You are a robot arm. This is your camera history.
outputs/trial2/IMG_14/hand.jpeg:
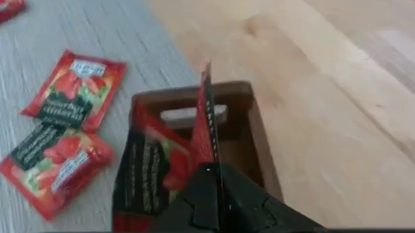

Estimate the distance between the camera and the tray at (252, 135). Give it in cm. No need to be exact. 17 centimeters
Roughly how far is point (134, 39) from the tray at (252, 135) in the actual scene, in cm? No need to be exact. 16 centimeters
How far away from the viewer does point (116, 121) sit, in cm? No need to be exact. 22 centimeters
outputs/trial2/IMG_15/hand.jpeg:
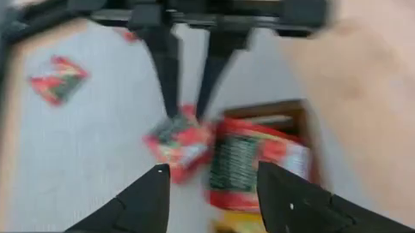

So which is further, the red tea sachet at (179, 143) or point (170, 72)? the red tea sachet at (179, 143)
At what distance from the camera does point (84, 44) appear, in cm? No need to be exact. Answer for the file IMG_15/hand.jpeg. 42 centimeters
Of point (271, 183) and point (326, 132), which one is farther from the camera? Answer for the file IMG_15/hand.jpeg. point (326, 132)
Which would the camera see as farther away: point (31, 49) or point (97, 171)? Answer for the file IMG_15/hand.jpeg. point (31, 49)
